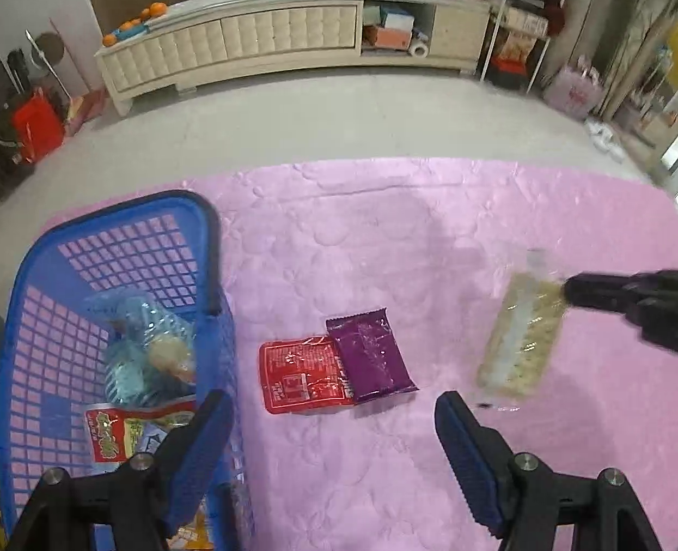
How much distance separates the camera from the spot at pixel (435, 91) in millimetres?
1228 mm
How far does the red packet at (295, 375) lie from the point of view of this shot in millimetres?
253 mm
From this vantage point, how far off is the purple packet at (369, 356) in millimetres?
257 mm
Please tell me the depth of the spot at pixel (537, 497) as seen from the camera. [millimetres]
52 mm
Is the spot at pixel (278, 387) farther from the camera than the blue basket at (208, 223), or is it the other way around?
The spot at pixel (278, 387)
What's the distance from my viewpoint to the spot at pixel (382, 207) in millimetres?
338 mm
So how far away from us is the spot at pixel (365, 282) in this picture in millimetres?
296 mm
